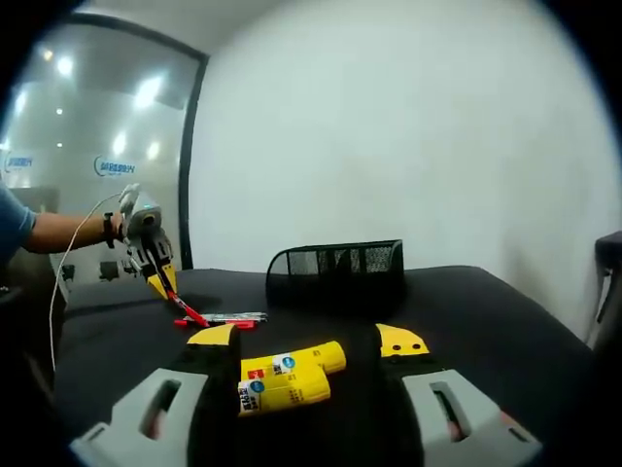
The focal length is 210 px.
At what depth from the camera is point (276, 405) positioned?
0.097 m

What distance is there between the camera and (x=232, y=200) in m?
0.823

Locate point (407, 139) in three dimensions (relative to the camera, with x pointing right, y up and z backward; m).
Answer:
(0.287, 0.269, -0.507)

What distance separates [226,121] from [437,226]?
0.990 metres

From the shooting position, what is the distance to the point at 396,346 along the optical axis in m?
0.076

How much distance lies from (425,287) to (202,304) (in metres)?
0.449

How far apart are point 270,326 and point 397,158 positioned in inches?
20.90

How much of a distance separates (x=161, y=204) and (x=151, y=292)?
0.626 m

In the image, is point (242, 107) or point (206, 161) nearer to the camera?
point (242, 107)

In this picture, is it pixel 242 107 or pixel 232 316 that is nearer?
pixel 232 316

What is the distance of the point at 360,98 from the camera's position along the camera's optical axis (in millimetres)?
566

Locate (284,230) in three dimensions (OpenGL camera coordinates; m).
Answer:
(-0.083, 0.008, -0.705)

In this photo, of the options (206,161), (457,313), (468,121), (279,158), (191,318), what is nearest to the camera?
(457,313)

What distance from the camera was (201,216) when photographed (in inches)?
36.75

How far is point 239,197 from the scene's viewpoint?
2.635 ft

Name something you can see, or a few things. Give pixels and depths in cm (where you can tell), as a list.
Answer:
- red pen [188, 309]: 25.7 cm
- holder [338, 264]: 34.7 cm
- pens [229, 318]: 27.9 cm
- glue sticks [287, 375]: 12.0 cm
- glass wall [97, 146]

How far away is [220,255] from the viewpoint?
2.854 feet

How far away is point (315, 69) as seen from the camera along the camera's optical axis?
2.081 ft
